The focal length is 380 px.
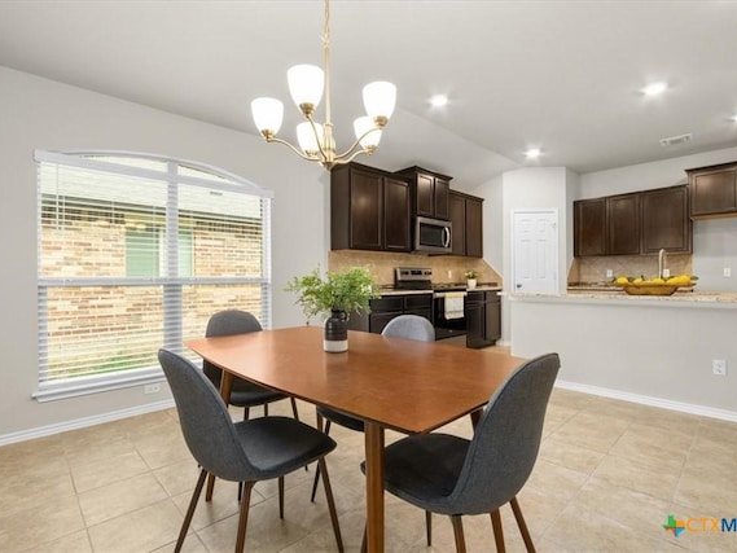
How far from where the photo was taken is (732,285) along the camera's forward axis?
187 inches

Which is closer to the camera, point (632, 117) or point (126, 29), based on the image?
point (126, 29)

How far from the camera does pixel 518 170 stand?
5.79 metres

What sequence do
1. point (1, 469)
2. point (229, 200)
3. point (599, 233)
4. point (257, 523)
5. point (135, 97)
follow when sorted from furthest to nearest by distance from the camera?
point (599, 233) > point (229, 200) > point (135, 97) > point (1, 469) > point (257, 523)

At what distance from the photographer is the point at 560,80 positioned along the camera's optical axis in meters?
3.10

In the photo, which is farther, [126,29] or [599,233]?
[599,233]

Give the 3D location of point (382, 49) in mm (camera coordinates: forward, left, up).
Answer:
(2537, -94, 1525)

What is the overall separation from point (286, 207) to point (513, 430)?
11.1 feet

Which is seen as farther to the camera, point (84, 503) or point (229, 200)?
point (229, 200)

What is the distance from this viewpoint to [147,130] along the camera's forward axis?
3.05m

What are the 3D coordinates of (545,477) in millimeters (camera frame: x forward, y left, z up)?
(2114, -982, -1114)

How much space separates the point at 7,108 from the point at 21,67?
287 mm

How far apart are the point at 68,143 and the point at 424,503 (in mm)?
3286

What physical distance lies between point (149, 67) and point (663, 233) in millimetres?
6001

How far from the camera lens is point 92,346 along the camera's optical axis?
2864mm

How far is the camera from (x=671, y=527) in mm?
1708

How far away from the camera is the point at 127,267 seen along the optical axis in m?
3.03

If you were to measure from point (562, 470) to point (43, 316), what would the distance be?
3.58 m

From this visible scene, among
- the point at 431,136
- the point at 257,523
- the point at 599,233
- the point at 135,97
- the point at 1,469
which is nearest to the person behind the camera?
the point at 257,523

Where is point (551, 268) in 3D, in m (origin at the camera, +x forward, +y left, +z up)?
(5.64, -2.70, 0.11)

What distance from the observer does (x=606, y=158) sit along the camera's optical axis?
17.1 feet

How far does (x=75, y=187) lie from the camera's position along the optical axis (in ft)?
9.12

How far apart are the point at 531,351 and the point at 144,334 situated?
3.65 m
